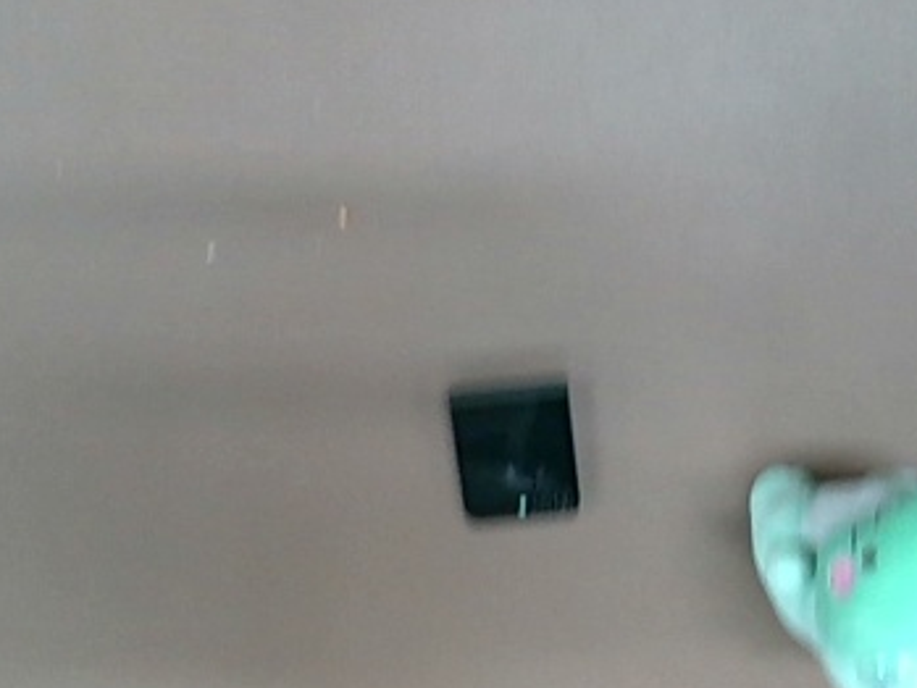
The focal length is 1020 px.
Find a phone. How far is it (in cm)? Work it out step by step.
Location: (516, 450)
Endpoints: (507, 385), (521, 519)
Size in pixels = √((521 − 507)² + (519 − 385)²) = 135 px
Physical size ≈ 8.3 cm
Distance = focal length × physical size ÷ size in pixels = 1020 × 8.3 ÷ 135 = 62.7 cm
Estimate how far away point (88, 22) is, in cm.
56.6
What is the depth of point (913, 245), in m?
0.574
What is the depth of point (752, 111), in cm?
56.0
